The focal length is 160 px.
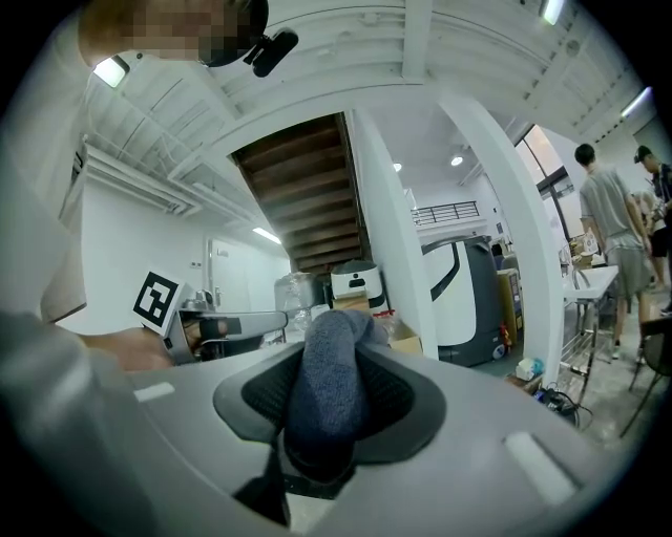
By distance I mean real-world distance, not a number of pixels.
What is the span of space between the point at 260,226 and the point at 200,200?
1365mm

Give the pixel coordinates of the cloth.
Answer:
(331, 393)

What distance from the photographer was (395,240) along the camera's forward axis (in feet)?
3.507

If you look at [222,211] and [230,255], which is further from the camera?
[230,255]

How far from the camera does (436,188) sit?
619.0 centimetres

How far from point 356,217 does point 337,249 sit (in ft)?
2.161

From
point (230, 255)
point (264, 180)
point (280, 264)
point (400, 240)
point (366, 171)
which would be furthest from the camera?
point (280, 264)

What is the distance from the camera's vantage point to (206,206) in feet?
6.322

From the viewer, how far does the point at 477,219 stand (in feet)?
18.296

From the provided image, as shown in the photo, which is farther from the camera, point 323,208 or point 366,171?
point 323,208

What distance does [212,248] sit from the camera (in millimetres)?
2438

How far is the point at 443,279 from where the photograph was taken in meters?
1.035

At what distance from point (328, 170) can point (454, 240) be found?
1566mm

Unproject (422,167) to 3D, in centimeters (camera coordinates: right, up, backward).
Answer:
(370.3, 399.6, -545.0)

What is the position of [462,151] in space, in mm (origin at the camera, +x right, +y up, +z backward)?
(4997, 4341, -4317)

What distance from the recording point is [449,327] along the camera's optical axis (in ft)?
3.158

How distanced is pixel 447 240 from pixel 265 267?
3952mm

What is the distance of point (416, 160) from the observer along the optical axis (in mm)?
5138
